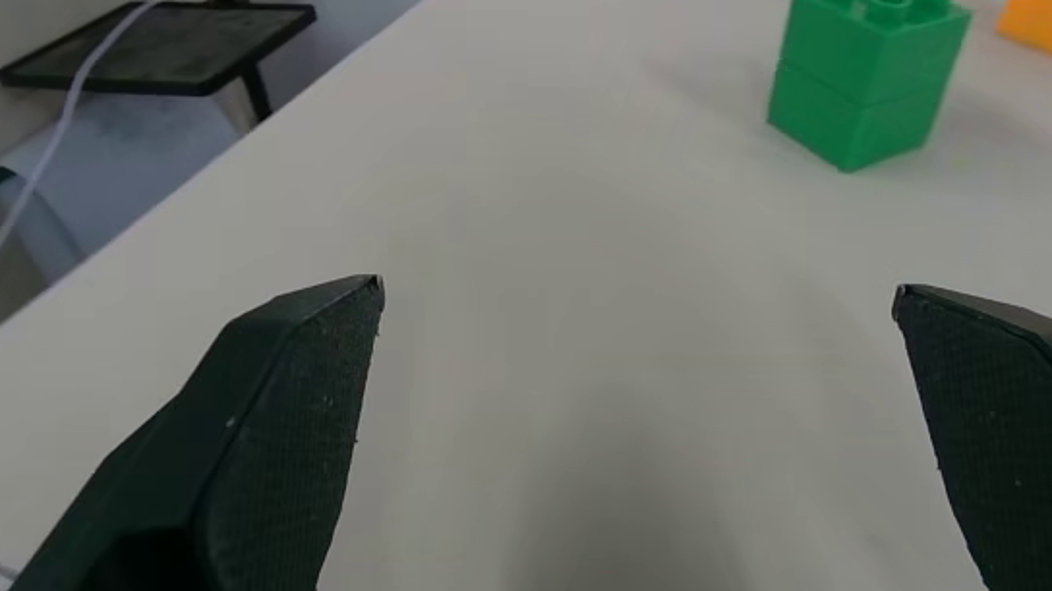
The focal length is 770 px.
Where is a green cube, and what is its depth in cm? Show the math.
Pixel: (875, 35)
Edge pixels: (794, 1), (952, 64)
Size in the image = √((952 - 794)² + (64 - 1)²) = 170 px
Real size ≈ 4.3 cm
Depth = focal length × real size / size in the image = 770 × 4.3 / 170 = 19.5 cm
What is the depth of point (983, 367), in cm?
8.2
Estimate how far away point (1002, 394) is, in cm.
7.8
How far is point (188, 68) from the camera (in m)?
0.776
